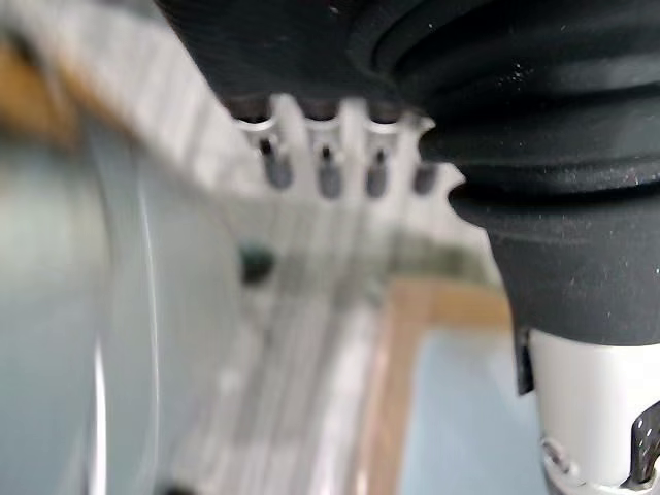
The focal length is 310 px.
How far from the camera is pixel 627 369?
67 millimetres

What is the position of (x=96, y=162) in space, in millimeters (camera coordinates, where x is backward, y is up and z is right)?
(-145, 44, -112)

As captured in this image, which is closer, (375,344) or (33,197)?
(33,197)

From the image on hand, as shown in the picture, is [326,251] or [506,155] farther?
[326,251]

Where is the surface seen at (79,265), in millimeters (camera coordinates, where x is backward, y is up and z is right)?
(-130, -3, -108)

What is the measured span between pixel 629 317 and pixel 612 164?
0.031m

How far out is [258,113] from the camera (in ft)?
0.383

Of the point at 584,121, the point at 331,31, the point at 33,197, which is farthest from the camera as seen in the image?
the point at 33,197

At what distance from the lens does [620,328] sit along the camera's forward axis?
0.063 meters

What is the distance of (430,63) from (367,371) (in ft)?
1.640

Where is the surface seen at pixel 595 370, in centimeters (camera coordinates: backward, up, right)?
(-7.1, -2.6, 5.9)

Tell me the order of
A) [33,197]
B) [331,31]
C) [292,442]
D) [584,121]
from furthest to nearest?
[292,442], [33,197], [331,31], [584,121]

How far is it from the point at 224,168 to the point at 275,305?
8.92 inches

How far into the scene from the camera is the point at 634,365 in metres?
0.066

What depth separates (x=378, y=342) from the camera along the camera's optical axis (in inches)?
20.31

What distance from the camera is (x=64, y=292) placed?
12.4 cm

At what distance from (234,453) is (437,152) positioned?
0.518 meters

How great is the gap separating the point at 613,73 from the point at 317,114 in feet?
0.318

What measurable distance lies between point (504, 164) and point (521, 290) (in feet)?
0.105

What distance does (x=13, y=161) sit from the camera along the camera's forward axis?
0.108 meters

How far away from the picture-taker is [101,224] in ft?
0.470

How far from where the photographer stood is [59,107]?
13.1 centimetres
